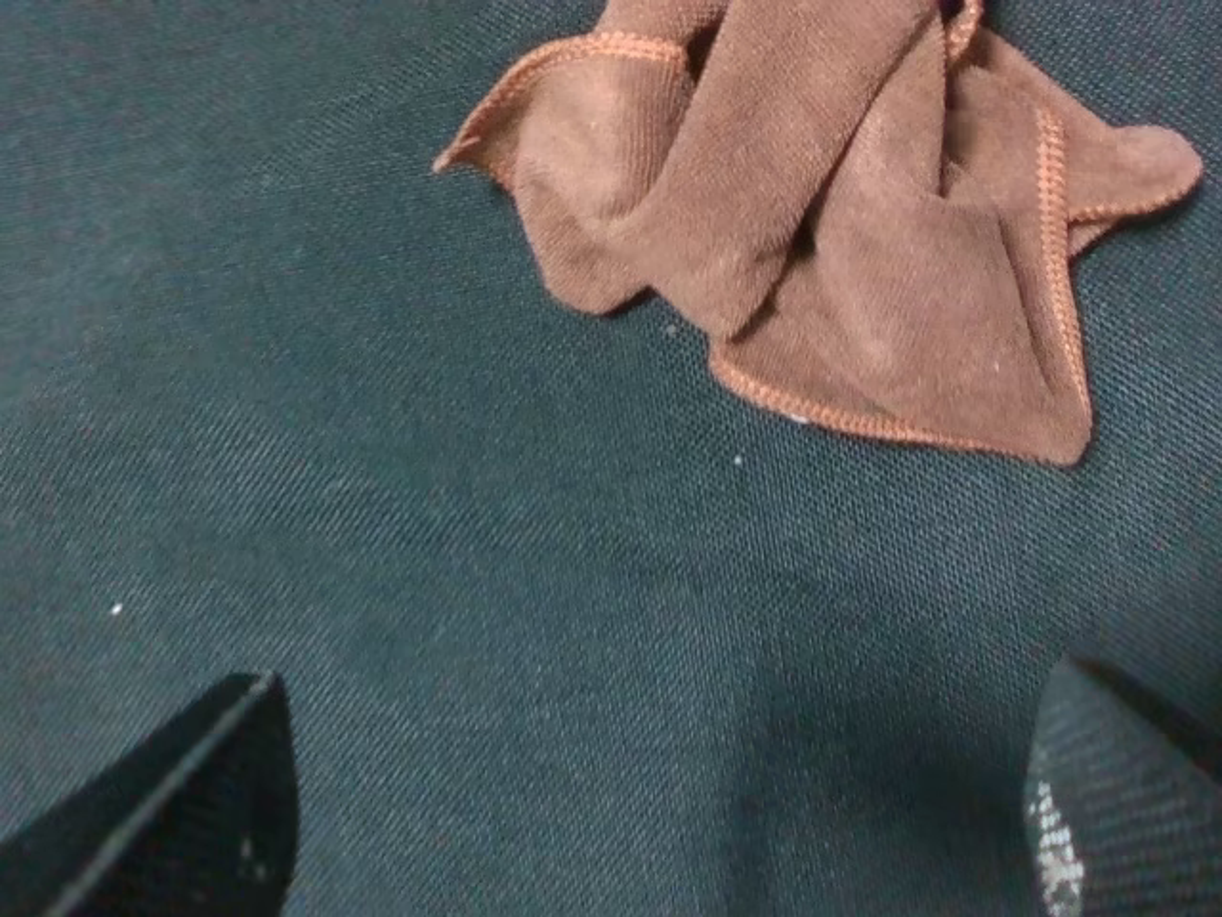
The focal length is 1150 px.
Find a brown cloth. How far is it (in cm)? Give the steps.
Position in the image: (841, 230)
Edge pixels: (522, 57), (1071, 288)
Apparent span = sqrt((1071 - 522)**2 + (288 - 57)**2) = 596 px
Physical span ~ 14.2 cm
Distance = focal length * physical span / apparent span = 1150 * 14.2 / 596 = 27.4 cm
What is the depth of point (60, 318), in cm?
32.1
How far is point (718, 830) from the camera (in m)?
0.31
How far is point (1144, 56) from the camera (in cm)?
29.2
